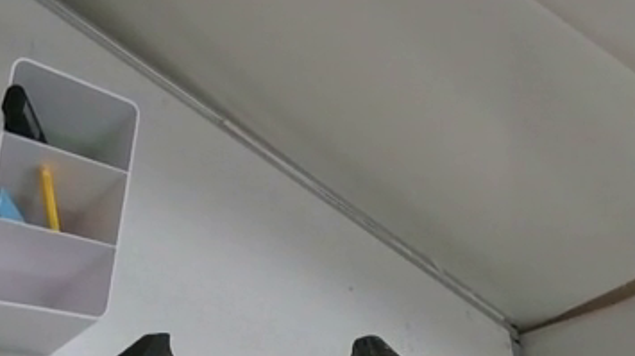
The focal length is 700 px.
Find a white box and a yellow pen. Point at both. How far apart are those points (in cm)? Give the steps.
White box: pixel (18, 287), depth ≈ 50.2 cm
Yellow pen: pixel (45, 170), depth ≈ 47.1 cm
Gap in the image plane ≈ 8.5 cm
Depth gap = 50.2 - 47.1 = 3.1 cm
Total distance = √(gap in the image plane² + depth gap²) = √(8.5² + 3.1²) = 9.0 cm
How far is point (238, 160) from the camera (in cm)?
80.7
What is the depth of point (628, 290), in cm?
110.1
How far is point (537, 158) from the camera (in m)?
0.865
